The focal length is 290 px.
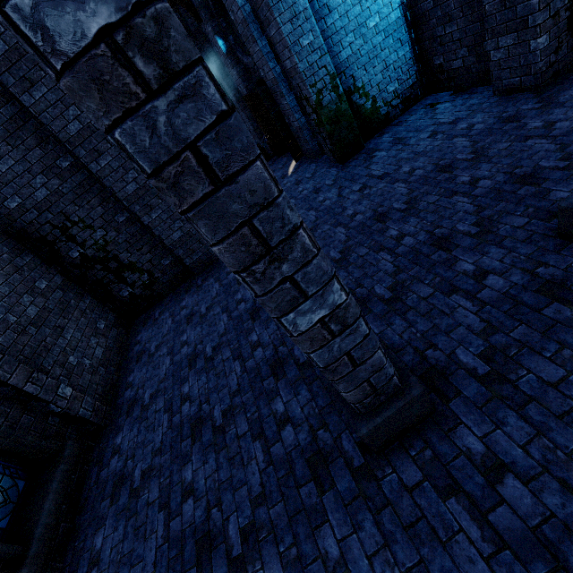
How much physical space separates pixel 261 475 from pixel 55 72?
368cm

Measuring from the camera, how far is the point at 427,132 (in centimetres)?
680

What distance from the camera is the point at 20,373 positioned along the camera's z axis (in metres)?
4.71

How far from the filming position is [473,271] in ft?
11.7

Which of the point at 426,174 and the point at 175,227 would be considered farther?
the point at 175,227

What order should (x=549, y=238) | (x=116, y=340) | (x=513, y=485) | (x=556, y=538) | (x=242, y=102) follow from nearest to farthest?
1. (x=556, y=538)
2. (x=513, y=485)
3. (x=549, y=238)
4. (x=116, y=340)
5. (x=242, y=102)

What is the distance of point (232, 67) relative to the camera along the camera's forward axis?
11086 mm

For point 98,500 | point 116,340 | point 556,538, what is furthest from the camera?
point 116,340

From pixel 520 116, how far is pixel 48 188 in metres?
9.83

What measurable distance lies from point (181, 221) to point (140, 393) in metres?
4.23

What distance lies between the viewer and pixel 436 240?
4.25 metres

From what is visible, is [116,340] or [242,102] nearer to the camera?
[116,340]

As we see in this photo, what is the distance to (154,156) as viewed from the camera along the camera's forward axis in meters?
1.18

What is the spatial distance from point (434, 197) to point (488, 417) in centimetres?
374

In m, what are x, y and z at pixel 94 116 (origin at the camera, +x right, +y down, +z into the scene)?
(-0.73, -0.65, 1.09)

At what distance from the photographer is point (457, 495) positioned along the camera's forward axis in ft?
7.42

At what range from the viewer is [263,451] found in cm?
341

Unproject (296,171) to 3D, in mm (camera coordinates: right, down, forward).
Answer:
(361, -4031, 10039)

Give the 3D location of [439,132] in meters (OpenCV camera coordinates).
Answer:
(3.47, -3.49, 6.51)

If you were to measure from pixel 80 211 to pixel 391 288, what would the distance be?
734 cm

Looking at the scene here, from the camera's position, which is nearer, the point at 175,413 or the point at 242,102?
the point at 175,413

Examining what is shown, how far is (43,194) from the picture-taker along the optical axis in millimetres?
6570

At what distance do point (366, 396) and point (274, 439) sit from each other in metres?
1.61
